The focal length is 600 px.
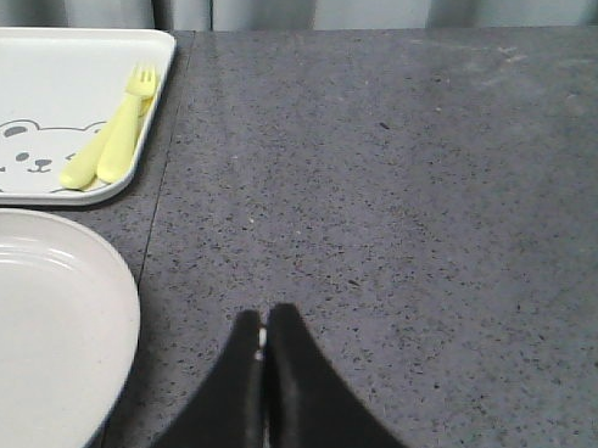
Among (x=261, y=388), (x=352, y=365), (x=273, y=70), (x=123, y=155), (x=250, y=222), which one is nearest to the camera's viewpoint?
(x=261, y=388)

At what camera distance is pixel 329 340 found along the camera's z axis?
319 millimetres

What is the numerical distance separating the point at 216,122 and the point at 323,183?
115 mm

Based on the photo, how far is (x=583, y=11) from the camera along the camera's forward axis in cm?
63.7

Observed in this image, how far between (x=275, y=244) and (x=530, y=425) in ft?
0.544

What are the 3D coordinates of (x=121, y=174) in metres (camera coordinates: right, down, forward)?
(-0.121, -0.034, 0.402)

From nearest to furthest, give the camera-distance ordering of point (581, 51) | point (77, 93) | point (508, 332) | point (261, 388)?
1. point (261, 388)
2. point (508, 332)
3. point (77, 93)
4. point (581, 51)

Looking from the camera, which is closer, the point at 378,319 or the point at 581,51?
the point at 378,319

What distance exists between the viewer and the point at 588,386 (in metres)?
0.306

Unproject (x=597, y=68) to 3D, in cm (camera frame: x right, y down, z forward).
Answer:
(27.3, -14.3, 56.5)

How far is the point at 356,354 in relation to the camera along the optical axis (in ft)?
1.029

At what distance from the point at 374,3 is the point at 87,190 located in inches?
14.71

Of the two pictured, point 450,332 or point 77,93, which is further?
point 77,93

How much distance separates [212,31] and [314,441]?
0.595m

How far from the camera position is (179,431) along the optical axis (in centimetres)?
7.4

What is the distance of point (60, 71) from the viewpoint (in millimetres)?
529

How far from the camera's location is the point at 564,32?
62.6 centimetres

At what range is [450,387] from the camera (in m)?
0.302

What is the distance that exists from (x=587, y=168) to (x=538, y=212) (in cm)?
7.1

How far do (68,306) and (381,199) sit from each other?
20.9 centimetres

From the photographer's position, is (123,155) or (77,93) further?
(77,93)

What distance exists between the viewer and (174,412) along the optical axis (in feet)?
0.938

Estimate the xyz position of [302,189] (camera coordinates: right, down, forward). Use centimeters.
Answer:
(0.3, -2.4, 41.4)
